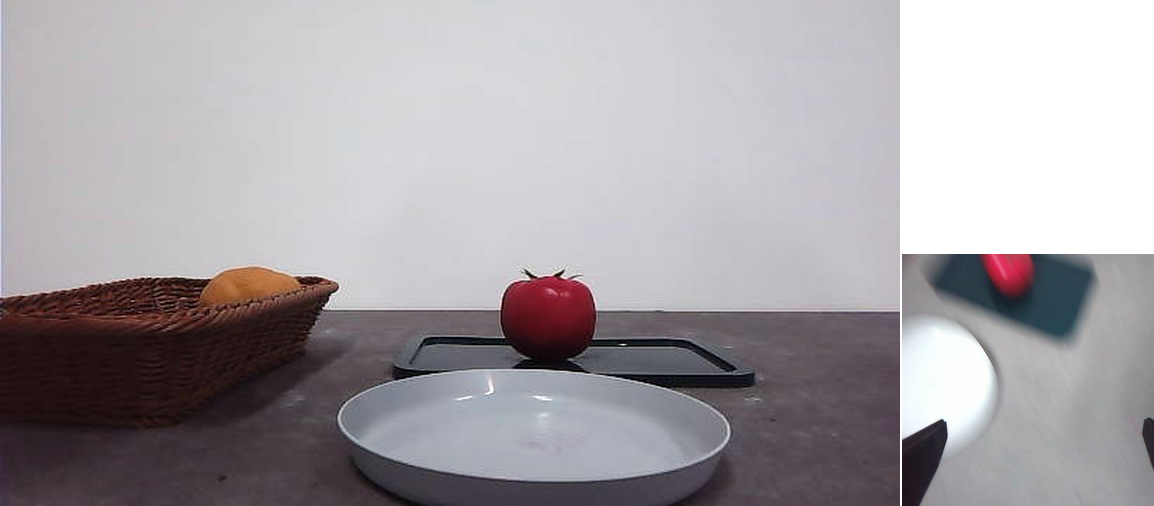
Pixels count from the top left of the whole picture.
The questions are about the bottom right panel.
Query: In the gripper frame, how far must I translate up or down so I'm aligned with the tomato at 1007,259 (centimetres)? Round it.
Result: Estimate: 7 centimeters up.
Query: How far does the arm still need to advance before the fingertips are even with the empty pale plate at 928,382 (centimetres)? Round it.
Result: 26 centimeters more.
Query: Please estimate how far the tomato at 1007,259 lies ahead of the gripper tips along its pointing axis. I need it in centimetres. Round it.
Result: I'd say 33 centimeters.
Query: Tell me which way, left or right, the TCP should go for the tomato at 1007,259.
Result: left
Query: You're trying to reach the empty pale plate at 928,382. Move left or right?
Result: My answer: left.
